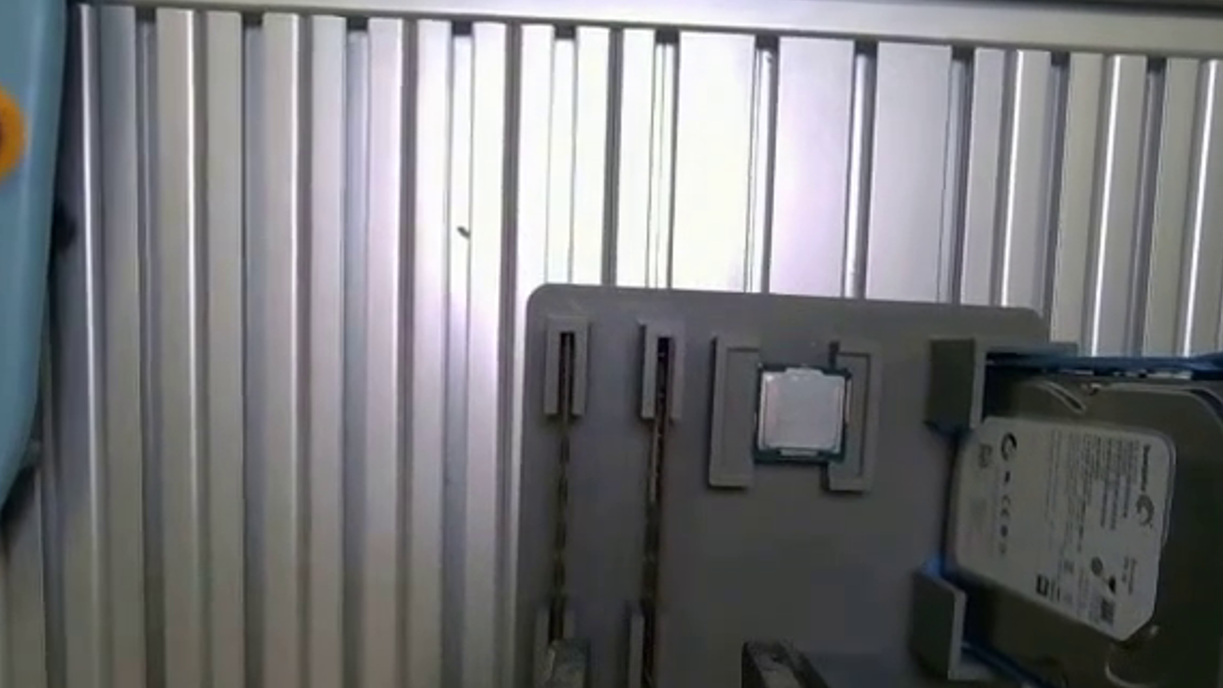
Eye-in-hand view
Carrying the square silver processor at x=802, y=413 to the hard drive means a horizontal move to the right in the frame.
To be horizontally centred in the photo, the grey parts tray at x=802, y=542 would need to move left.
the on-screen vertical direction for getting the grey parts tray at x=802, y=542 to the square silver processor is up
